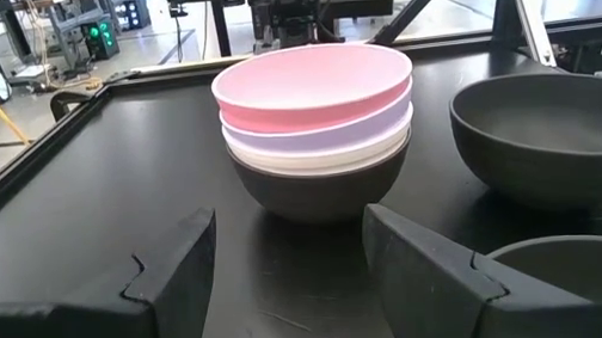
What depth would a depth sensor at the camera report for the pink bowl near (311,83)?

Looking through the camera, the pink bowl near (311,83) is about 36.4 centimetres away.

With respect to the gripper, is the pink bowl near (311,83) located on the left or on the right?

Relative to the end effector, the pink bowl near (311,83) falls on the right.

